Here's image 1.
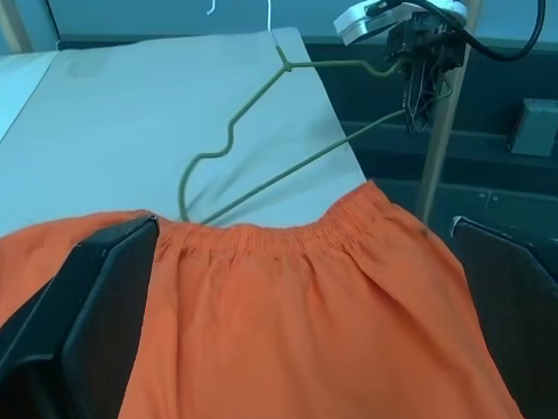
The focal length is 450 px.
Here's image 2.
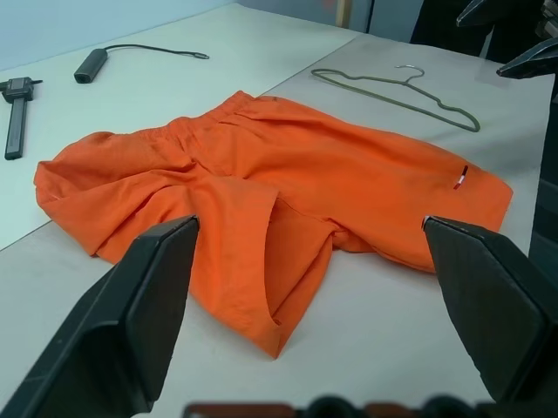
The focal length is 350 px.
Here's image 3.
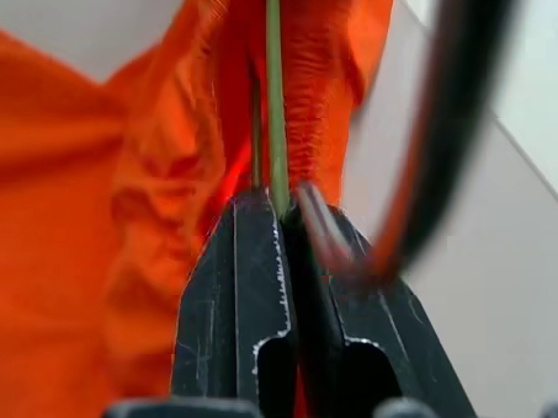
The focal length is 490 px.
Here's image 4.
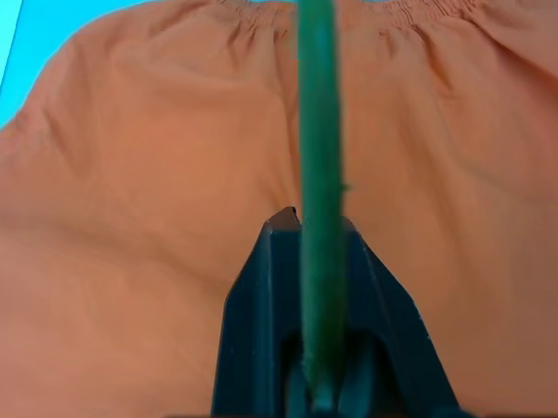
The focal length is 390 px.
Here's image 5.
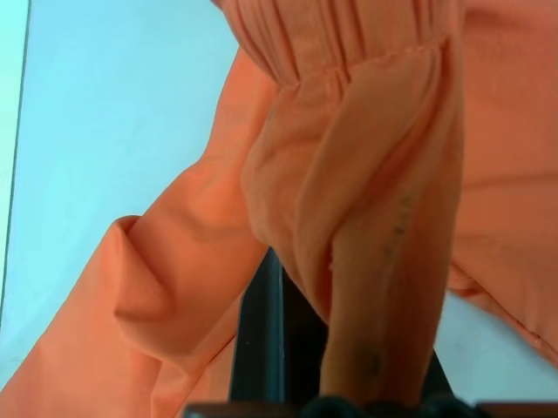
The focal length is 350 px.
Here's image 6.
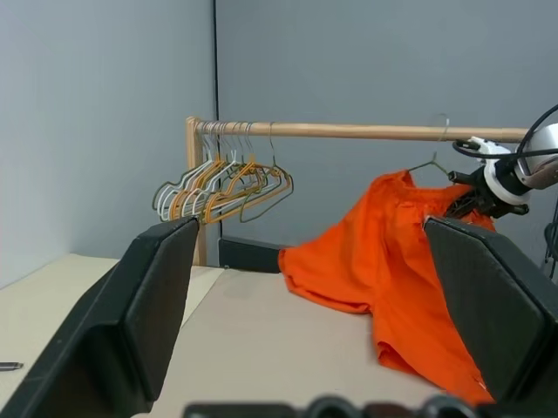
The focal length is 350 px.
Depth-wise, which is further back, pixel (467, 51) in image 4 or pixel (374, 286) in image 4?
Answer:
pixel (467, 51) in image 4
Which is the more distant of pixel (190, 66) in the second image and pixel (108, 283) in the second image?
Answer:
pixel (190, 66) in the second image
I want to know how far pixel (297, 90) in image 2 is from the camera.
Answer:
547 mm
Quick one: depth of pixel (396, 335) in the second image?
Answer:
237 mm
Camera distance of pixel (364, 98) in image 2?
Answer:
532 mm
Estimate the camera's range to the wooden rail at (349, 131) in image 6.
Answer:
650 mm
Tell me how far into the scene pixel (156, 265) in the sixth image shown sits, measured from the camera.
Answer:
73 mm
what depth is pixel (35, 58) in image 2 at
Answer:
576 mm
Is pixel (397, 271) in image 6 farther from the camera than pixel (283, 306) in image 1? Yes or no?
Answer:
yes
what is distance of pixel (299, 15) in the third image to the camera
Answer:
121 mm
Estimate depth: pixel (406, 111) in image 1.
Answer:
433 mm
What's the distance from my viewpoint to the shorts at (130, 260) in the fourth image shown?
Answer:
204 mm
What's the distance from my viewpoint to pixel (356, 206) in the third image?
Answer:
257 mm
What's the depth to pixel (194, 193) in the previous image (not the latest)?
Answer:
134 mm
